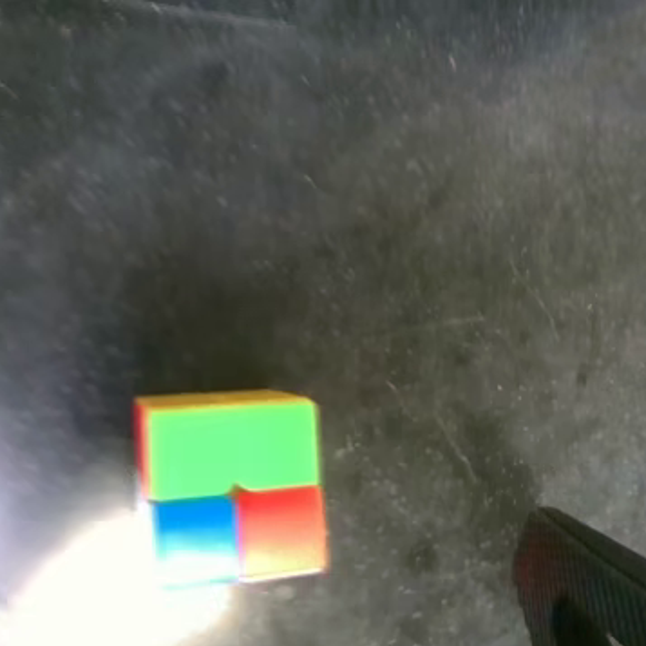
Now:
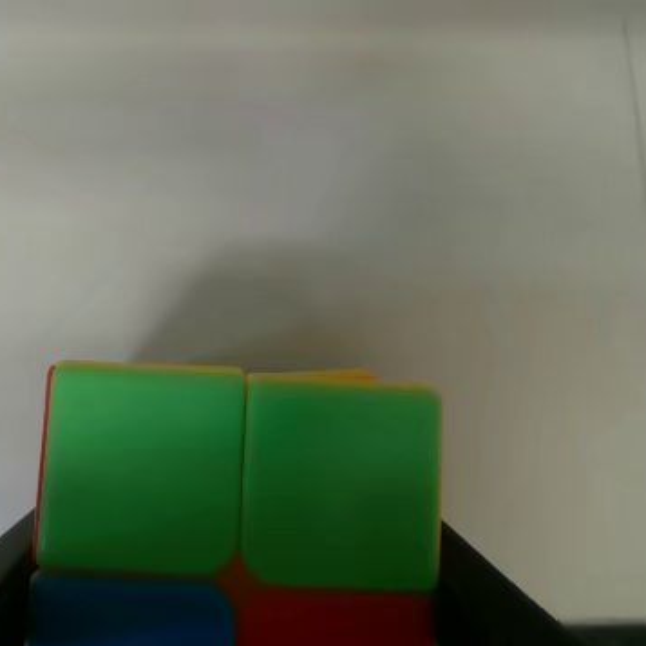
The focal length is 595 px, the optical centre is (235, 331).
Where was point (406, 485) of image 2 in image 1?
moved
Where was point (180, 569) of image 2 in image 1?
moved
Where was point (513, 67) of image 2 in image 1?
out of view
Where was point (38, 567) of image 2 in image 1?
on the gripper
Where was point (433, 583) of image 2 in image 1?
on the gripper
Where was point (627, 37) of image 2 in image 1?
out of view
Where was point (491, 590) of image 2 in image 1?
on the gripper
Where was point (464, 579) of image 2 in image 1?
on the gripper
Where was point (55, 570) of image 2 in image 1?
on the gripper
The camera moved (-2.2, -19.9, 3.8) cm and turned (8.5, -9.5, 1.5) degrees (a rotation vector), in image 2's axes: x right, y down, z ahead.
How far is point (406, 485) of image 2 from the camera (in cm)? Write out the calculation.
Same point in image 1: it moved, so can't triangulate
Depth by eye ≈ 8.1 cm
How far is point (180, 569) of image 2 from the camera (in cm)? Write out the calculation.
Same point in image 1: it moved, so can't triangulate
Depth by eye ≈ 7.9 cm
